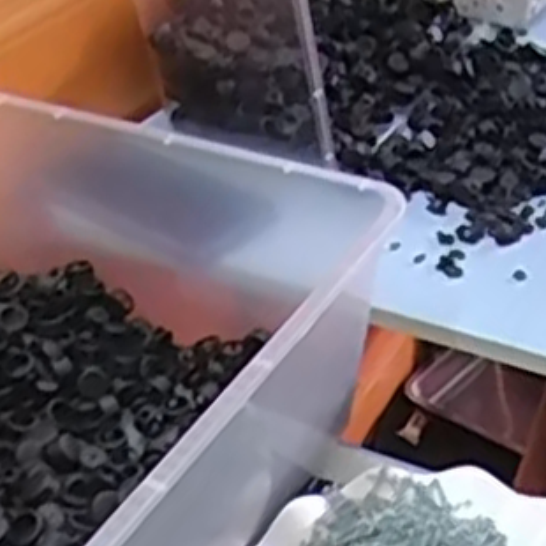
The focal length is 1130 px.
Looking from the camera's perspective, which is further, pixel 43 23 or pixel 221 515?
pixel 43 23

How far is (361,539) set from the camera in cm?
52.2

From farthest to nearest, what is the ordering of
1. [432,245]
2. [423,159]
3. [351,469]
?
[423,159] → [432,245] → [351,469]

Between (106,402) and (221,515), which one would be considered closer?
(221,515)

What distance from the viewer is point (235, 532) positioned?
537mm

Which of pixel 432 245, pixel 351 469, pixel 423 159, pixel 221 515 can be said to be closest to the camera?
pixel 221 515

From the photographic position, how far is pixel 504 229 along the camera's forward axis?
2.296ft

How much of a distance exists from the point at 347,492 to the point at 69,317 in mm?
213

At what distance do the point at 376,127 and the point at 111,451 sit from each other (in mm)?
314

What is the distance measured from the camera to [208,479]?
536mm

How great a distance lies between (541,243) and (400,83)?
21.7 cm

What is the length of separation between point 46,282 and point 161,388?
3.92 inches

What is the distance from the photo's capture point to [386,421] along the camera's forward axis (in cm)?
160.8

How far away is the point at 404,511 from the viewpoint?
21.07 inches

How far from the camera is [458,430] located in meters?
1.58

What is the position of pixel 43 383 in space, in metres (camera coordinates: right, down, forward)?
(-0.128, 0.062, 0.647)

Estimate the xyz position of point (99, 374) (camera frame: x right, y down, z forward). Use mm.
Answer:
(-98, 58, 655)

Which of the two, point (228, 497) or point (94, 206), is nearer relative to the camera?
point (228, 497)

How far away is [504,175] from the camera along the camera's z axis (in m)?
0.74

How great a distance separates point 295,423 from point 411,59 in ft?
1.19

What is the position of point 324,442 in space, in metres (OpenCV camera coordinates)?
(0.029, 0.094, 0.624)

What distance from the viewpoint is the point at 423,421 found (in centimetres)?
159.4
